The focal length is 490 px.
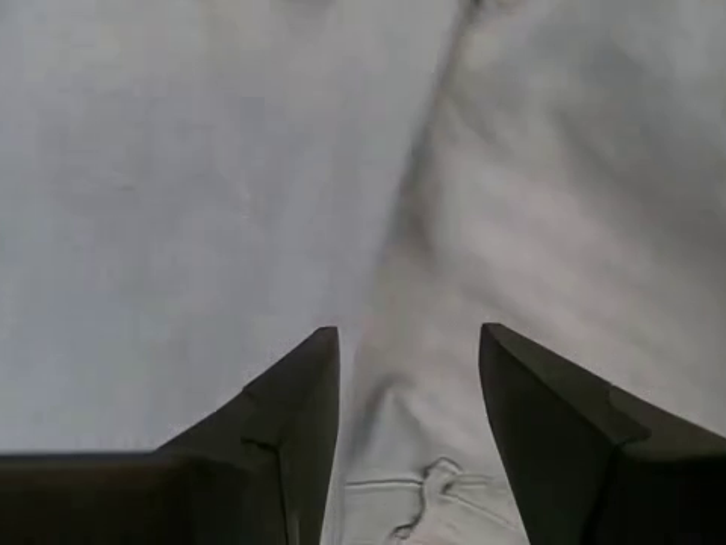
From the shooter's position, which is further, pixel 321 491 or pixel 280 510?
pixel 321 491

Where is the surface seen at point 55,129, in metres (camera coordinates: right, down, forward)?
(-0.132, -0.061, 0.209)

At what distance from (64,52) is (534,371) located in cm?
22.3

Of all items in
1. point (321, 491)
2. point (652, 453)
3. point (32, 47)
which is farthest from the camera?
point (32, 47)

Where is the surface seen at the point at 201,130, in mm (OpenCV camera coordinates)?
(-69, -60, 209)

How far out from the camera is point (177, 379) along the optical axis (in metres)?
0.228

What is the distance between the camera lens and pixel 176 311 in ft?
0.730

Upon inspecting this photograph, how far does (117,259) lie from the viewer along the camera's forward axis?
8.61 inches

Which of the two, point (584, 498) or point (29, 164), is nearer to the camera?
point (584, 498)

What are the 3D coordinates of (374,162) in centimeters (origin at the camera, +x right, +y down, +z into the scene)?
(0.5, -4.9, 21.8)

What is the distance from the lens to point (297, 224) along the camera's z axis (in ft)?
0.702

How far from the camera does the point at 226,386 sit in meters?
0.231

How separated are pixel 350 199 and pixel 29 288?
15.0 centimetres

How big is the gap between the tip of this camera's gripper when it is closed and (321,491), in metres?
0.036

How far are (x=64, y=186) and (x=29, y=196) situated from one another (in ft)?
0.051

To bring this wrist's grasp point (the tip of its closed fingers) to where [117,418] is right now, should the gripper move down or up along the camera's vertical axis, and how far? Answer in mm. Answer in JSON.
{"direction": "down", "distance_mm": 49}

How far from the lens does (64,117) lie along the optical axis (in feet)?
0.682

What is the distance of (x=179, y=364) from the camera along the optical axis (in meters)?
0.227

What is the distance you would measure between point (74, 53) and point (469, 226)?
0.188 m

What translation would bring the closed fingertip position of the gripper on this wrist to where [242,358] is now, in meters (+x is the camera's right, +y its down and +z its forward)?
(-0.067, 0.021, 0.120)

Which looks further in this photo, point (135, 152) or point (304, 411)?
point (135, 152)

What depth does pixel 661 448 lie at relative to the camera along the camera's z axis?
0.057 metres

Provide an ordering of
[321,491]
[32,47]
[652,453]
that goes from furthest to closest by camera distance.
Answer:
[32,47]
[321,491]
[652,453]

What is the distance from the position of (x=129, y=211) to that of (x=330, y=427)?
165 mm

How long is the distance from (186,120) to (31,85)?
67 mm

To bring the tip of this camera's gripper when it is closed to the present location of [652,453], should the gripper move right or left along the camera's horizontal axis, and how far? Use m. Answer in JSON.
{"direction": "right", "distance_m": 0.022}

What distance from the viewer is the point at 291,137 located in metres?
0.213
